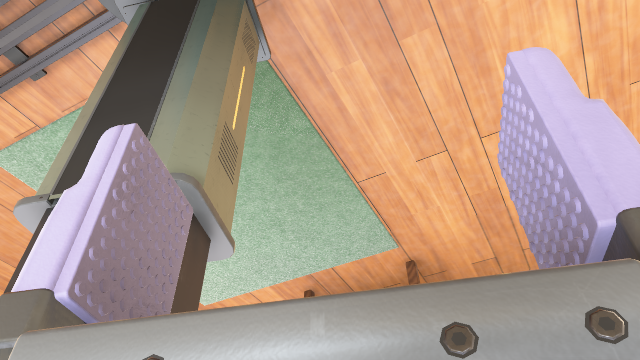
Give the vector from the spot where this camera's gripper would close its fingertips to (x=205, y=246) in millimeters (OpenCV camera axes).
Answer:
(-181, 115, 598)

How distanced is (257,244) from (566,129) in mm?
2219

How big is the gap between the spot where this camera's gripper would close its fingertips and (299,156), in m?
1.705

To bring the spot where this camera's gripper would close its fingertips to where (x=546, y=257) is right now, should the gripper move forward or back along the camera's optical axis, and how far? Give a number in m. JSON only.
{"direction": "back", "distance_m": 0.029}

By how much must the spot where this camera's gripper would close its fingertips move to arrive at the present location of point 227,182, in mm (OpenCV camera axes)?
(-160, 15, 667)

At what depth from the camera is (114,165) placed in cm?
11.3

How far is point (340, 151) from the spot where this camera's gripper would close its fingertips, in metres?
1.705

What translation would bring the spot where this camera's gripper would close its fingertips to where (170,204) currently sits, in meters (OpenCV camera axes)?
(-0.045, 0.018, 0.005)

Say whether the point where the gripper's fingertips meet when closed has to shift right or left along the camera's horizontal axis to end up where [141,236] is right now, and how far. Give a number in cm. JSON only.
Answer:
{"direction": "left", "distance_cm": 4.7}

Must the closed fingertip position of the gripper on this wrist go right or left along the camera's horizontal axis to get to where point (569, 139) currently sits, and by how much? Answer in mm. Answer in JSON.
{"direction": "right", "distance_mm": 45}

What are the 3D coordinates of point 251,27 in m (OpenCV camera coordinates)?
(-0.167, -0.371, 1.133)

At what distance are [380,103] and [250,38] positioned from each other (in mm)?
678

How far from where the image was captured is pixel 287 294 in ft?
8.624

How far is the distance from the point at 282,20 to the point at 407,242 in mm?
1284

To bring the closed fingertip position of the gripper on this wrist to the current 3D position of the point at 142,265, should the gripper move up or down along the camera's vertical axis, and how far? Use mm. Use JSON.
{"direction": "down", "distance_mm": 32}

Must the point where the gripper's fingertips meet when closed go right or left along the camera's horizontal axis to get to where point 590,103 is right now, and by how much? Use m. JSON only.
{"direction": "right", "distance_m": 0.052}

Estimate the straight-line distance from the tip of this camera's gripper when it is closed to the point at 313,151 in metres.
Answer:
1.686

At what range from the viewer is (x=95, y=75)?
5.138ft

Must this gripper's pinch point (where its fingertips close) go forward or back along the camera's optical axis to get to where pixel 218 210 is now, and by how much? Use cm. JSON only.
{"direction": "forward", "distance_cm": 60.6}

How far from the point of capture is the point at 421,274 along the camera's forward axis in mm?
2490
